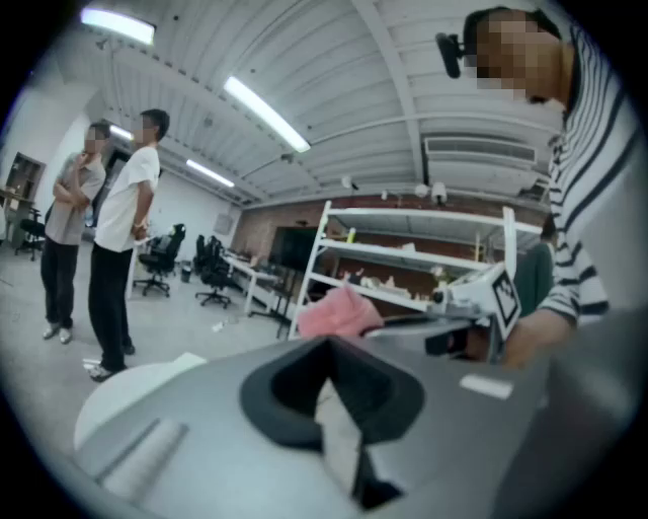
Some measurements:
From the camera, how far is pixel (247, 167) (metres)? Somewhere near 2.86m.
What's the camera's distance to pixel (418, 130) (metres)? The camera is 1.12m from pixel (418, 130).
What's the camera's distance to pixel (250, 324) (metres)? Around 2.07m.
What is the depth value of pixel (390, 262) (metres)? I'd say 1.78m.
From the camera's point of view, is pixel (255, 308) or pixel (348, 241) farther away? Pixel (255, 308), by depth.
